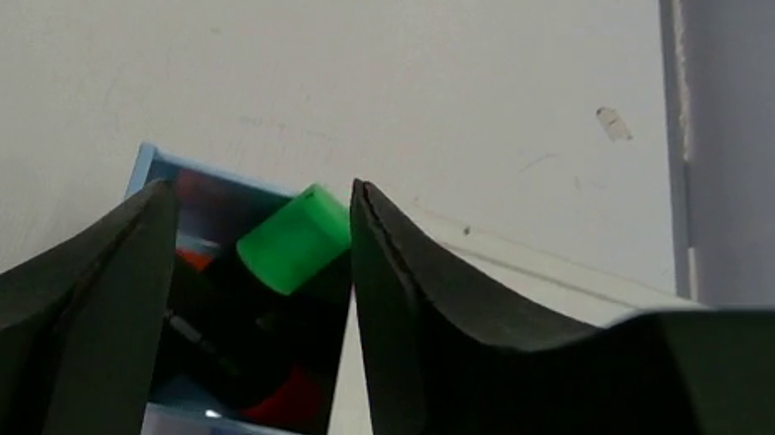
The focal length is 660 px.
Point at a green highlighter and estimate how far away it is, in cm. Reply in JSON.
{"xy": [287, 250], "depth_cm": 20.8}
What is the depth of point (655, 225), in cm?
46.9
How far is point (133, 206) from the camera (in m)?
0.124
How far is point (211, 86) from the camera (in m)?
0.398
